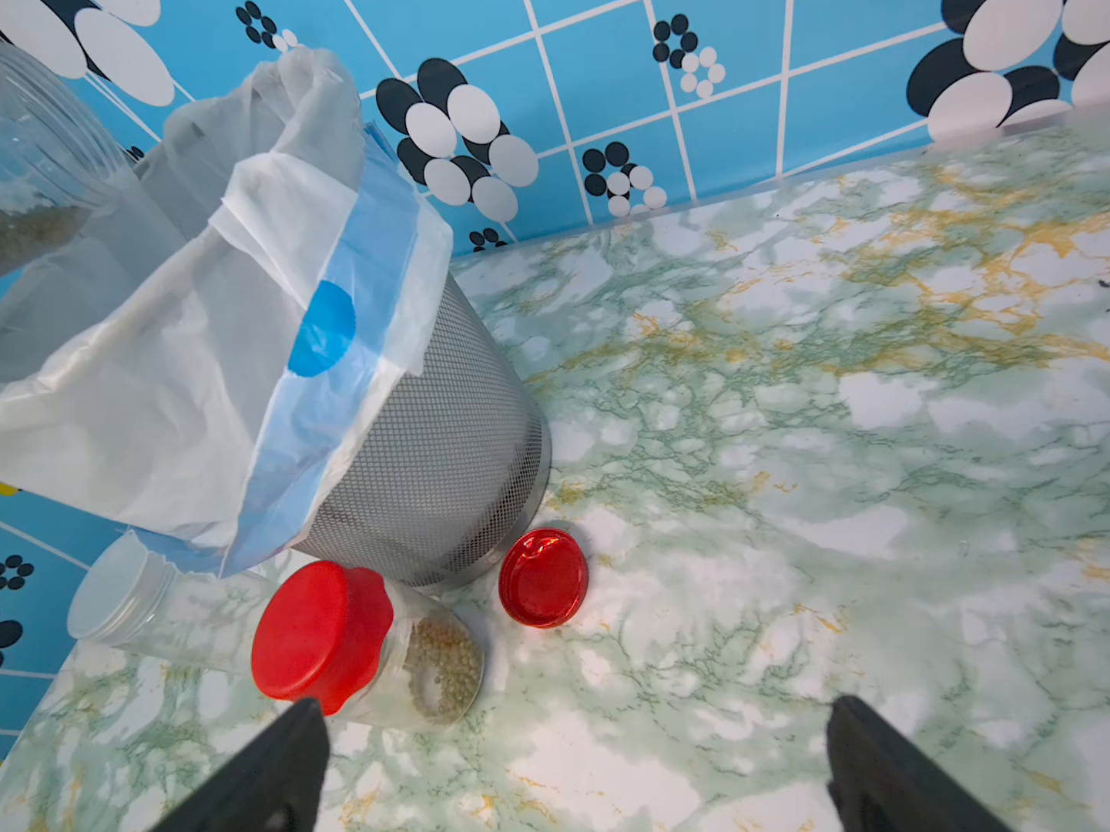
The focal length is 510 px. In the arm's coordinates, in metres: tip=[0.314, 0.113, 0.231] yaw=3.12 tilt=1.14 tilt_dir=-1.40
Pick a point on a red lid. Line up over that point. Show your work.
Red lid: pixel (326, 617)
Going straight down, the gripper lands at: (735, 802)
Offset right in the picture ≈ -0.173 m
Offset up in the picture ≈ 0.069 m
Picture right, in the arm's axes = (cos(yaw), sin(yaw)) = (cos(3.12), sin(3.12)) = (-1.000, 0.022)
Picture up, in the arm's axes = (-sin(yaw), cos(yaw)) = (-0.022, -1.000)
Move = offset right * picture right + offset up * picture up = -0.173 * (-1.000, 0.022) + 0.069 * (-0.022, -1.000) = (0.171, -0.073) m
Target = tip + move = (0.314, 0.113) + (0.171, -0.073) = (0.485, 0.040) m
Distance to move = sqrt(0.171^2 + (-0.073)^2) = 0.186 m
Lined up to begin with (within 0.02 m)? 0.186 >= 0.02, so no
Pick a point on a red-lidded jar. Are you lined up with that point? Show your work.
Red-lidded jar: pixel (362, 645)
Going straight down, the gripper lands at: (735, 802)
Offset right in the picture ≈ -0.159 m
Offset up in the picture ≈ 0.059 m
Picture right, in the arm's axes = (cos(yaw), sin(yaw)) = (cos(3.12), sin(3.12)) = (-1.000, 0.022)
Picture up, in the arm's axes = (-sin(yaw), cos(yaw)) = (-0.022, -1.000)
Move = offset right * picture right + offset up * picture up = -0.159 * (-1.000, 0.022) + 0.059 * (-0.022, -1.000) = (0.158, -0.062) m
Target = tip + move = (0.314, 0.113) + (0.158, -0.062) = (0.472, 0.051) m
Distance to move = sqrt(0.158^2 + (-0.062)^2) = 0.170 m
Lined up (within 0.02 m)? 0.170 >= 0.02, so no
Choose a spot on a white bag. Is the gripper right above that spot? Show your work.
White bag: pixel (167, 386)
Going straight down, the gripper lands at: (735, 802)
Offset right in the picture ≈ -0.154 m
Offset up in the picture ≈ 0.112 m
Picture right, in the arm's axes = (cos(yaw), sin(yaw)) = (cos(3.12), sin(3.12)) = (-1.000, 0.022)
Picture up, in the arm's axes = (-sin(yaw), cos(yaw)) = (-0.022, -1.000)
Move = offset right * picture right + offset up * picture up = -0.154 * (-1.000, 0.022) + 0.112 * (-0.022, -1.000) = (0.152, -0.115) m
Target = tip + move = (0.314, 0.113) + (0.152, -0.115) = (0.466, -0.002) m
Distance to move = sqrt(0.152^2 + (-0.115)^2) = 0.191 m
Lined up (within 0.02 m)? 0.191 >= 0.02, so no
